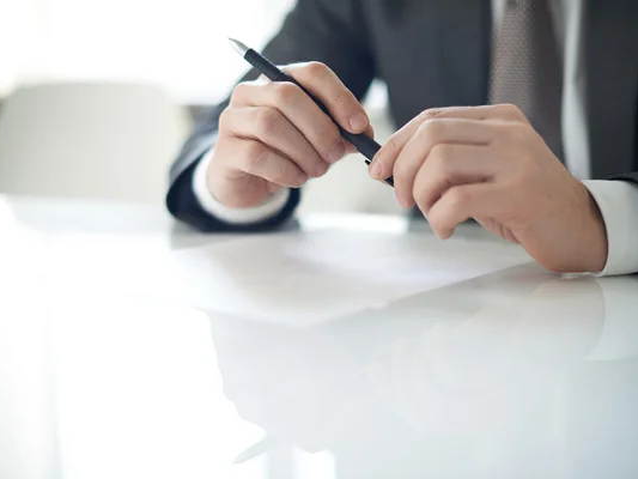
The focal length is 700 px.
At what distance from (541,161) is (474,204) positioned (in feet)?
0.19

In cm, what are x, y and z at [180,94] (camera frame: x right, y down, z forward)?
(-33, -35, 169)

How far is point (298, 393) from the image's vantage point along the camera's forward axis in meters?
0.27

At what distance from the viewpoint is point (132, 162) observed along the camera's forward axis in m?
1.51

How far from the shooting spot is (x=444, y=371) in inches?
11.5

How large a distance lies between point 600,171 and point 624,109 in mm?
65

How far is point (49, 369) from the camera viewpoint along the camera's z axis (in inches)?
11.9

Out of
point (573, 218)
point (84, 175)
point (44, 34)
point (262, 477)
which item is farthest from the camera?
point (44, 34)

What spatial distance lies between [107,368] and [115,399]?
4 cm

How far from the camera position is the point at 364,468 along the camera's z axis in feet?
0.70

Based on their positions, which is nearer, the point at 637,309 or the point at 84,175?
the point at 637,309

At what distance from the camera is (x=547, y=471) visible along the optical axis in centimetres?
21

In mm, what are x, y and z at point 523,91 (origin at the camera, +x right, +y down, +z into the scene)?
(212, -153, 719)

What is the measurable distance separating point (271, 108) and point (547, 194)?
0.73 feet

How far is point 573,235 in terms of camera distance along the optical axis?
1.52 ft

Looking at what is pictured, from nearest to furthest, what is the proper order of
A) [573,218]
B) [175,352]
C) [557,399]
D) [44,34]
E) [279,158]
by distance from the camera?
[557,399]
[175,352]
[573,218]
[279,158]
[44,34]

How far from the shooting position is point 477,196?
0.45m

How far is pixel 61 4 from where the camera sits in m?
1.75

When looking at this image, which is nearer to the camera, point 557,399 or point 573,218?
point 557,399

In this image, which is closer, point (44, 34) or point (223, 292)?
point (223, 292)

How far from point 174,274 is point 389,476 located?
302 mm

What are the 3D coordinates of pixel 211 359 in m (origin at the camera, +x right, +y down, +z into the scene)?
(-0.05, 0.05, 0.31)

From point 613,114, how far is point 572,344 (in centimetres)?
44
